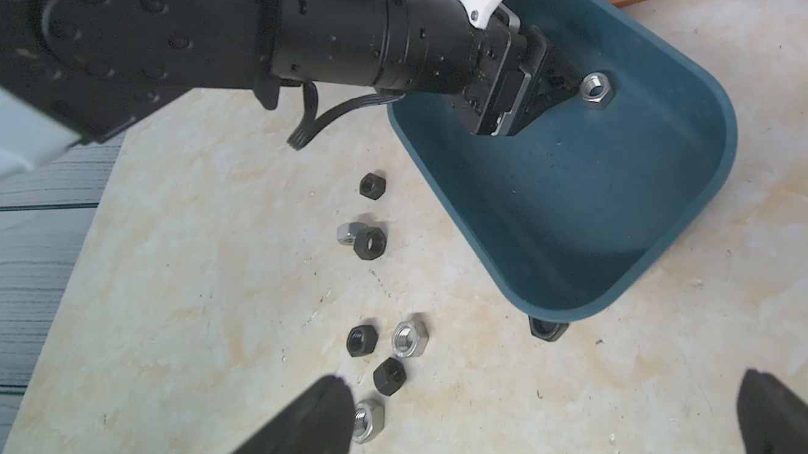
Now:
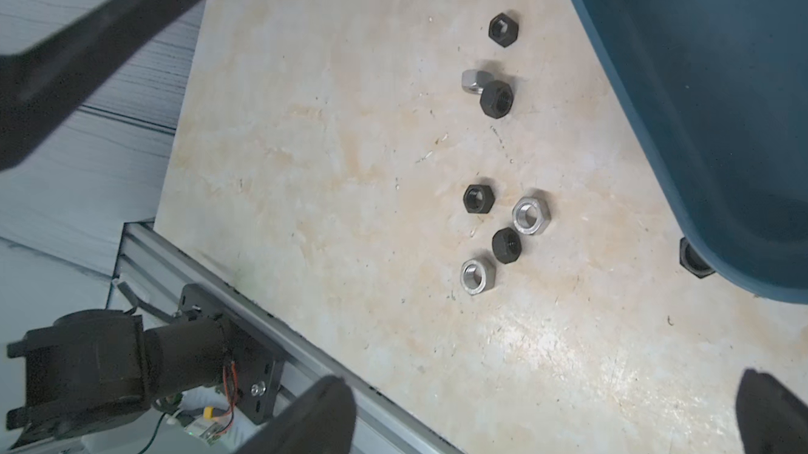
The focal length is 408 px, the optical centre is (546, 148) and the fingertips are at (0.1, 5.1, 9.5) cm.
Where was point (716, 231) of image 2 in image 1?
[544, 293]
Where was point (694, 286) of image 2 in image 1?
[551, 353]
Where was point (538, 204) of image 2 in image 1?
[414, 325]
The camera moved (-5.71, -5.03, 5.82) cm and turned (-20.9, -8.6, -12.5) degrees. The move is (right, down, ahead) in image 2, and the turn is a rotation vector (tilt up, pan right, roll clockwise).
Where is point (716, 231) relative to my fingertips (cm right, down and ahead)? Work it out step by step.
In image 1: (544, 293)
Lens distortion: small
With the camera's turn undone = (544, 293) rotated by (20.9, 8.6, 12.5) degrees = (590, 143)
Disparity in x = 590 - 716 = -126 px
Pixels from centre = 590 - 546 = 44 px
Depth = (focal length × move right - pixels from centre × move ahead) / disparity = (408 × (-5.71) - 44 × 5.82) / (-126) = (-2329.68 - 256.08) / (-126) = -2585.76 / (-126) = 20.5 cm
Right of the camera ≈ 8.6 cm
Down from the camera ≈ 3.9 cm
From the fingertips = (right, down, depth) - fingertips = (8.6, 3.9, 20.5) - (0.1, 5.1, 9.5) = (8.5, -1.2, 11.0) cm
Is that point where the fingertips would close? no
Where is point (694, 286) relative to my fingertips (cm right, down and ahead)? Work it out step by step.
In image 1: (551, 353)
Lens distortion: small
With the camera's turn undone = (551, 353) rotated by (20.9, 8.6, 12.5) degrees = (584, 194)
Disparity in x = 584 - 694 = -110 px
Pixels from centre = 584 - 546 = 38 px
Depth = (focal length × move right - pixels from centre × move ahead) / disparity = (408 × (-5.71) - 38 × 5.82) / (-110) = (-2329.68 - 221.16) / (-110) = -2550.84 / (-110) = 23.2 cm
Right of the camera ≈ 8.4 cm
Down from the camera ≈ 7.3 cm
From the fingertips = (right, down, depth) - fingertips = (8.4, 7.3, 23.2) - (0.1, 5.1, 9.5) = (8.3, 2.2, 13.7) cm
Is that point where the fingertips would close? no
